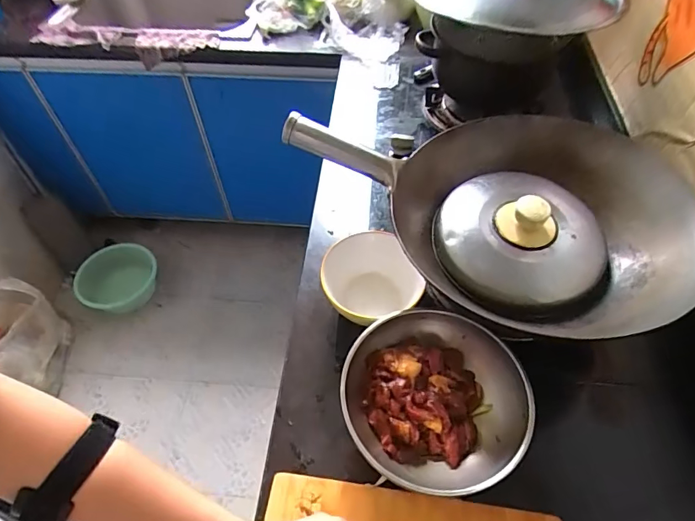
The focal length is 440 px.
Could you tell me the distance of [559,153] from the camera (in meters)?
0.60

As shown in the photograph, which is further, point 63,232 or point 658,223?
point 63,232

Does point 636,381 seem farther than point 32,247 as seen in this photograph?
No

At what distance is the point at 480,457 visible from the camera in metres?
0.46

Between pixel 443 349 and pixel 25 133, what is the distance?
4.775ft

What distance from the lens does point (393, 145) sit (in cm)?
79.2

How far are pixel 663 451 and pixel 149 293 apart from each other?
148.4 cm

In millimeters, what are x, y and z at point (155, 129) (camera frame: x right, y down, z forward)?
(-570, -388, 1313)

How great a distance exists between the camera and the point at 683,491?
524 mm

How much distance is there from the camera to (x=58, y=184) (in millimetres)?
1494

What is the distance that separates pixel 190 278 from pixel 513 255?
1341mm

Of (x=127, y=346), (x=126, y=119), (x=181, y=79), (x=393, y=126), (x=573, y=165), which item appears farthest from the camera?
(x=127, y=346)

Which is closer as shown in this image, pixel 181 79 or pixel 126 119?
pixel 181 79

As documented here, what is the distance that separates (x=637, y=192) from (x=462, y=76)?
359 millimetres

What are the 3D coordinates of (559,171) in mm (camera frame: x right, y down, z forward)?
(294, -123, 613)

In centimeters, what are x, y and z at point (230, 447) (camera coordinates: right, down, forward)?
(-34.5, 55.3, 130.4)

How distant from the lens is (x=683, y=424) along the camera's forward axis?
533 millimetres

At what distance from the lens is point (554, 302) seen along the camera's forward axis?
0.53 meters

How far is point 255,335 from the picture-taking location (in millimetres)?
1515

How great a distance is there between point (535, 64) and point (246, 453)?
1.22 metres

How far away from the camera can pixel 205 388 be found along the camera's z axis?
141.0 centimetres

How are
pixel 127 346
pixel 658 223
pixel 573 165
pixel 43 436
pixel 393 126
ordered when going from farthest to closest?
pixel 127 346 → pixel 393 126 → pixel 573 165 → pixel 658 223 → pixel 43 436

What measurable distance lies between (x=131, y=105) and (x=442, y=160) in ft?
3.31
